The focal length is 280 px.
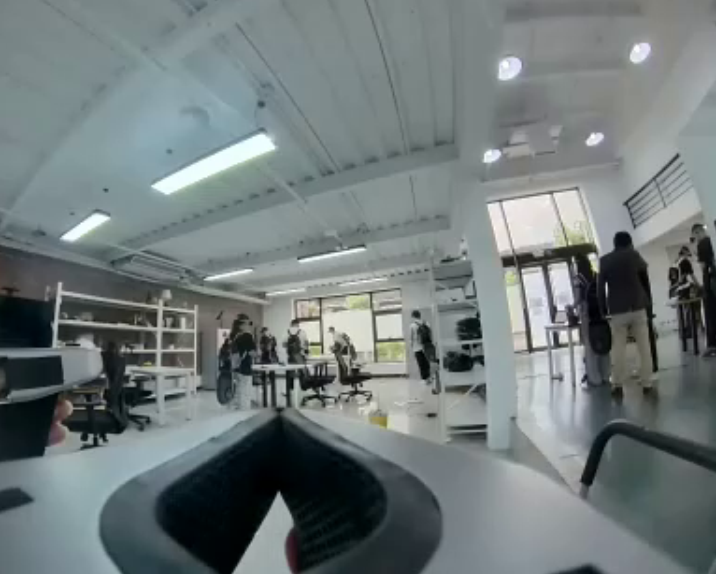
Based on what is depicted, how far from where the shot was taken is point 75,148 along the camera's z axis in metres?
1.53

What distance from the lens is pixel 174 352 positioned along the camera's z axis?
4567 millimetres

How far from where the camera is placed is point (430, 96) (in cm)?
205.8

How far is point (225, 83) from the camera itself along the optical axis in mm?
1541

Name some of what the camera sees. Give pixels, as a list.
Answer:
- cart handle (687, 447)

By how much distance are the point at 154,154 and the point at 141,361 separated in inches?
150.24

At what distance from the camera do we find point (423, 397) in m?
4.99

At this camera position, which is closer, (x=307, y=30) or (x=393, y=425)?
(x=307, y=30)

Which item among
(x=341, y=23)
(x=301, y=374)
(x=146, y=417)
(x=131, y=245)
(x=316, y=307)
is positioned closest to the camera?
(x=341, y=23)

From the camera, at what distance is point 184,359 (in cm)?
476.0

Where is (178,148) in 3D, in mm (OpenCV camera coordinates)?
(-1550, -1259, 2019)

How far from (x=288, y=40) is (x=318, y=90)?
48.1cm

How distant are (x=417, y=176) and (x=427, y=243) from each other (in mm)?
2033

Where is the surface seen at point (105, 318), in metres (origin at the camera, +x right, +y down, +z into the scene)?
(-4.043, 0.582, 3.441)

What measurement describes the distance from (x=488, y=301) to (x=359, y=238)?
2445mm

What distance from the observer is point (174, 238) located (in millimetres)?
3361

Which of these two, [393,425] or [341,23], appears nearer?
[341,23]

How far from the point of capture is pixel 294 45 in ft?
4.64
